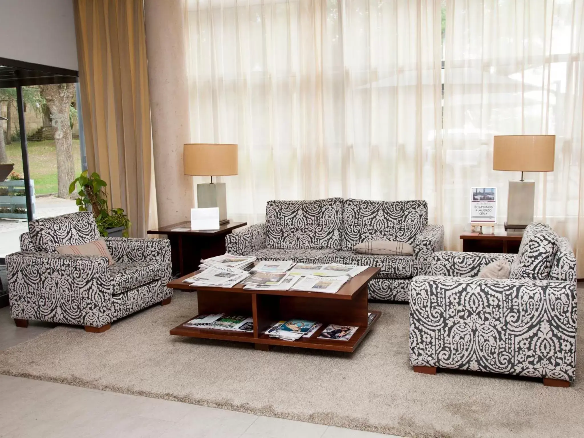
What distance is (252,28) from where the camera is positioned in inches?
234

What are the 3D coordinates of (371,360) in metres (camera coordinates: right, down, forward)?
(0.48, 0.86, 3.45)

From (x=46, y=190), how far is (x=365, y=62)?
3.69 m

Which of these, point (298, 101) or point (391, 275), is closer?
point (391, 275)

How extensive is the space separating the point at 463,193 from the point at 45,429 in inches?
163

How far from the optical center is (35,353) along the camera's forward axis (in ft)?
12.3

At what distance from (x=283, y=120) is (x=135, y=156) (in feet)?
5.79

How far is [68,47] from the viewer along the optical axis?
6.30m

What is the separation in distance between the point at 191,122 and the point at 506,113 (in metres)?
3.25

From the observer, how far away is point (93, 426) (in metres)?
2.79

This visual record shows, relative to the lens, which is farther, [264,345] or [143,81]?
[143,81]

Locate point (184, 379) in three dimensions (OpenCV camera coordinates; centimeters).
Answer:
(-61, 92, 326)

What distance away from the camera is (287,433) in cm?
265

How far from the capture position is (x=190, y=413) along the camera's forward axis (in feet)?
9.43

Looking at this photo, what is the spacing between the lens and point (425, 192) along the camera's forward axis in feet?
18.4

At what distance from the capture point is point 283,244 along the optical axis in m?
5.27

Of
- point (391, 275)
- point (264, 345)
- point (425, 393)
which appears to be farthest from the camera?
point (391, 275)

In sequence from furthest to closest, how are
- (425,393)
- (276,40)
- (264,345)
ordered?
(276,40) > (264,345) > (425,393)

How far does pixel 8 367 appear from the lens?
3.55 metres

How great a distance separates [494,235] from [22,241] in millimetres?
3690

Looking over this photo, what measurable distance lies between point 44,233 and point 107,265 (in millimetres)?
658

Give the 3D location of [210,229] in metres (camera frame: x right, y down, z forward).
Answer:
(-0.75, 0.10, 5.24)

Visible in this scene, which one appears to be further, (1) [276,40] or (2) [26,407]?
(1) [276,40]
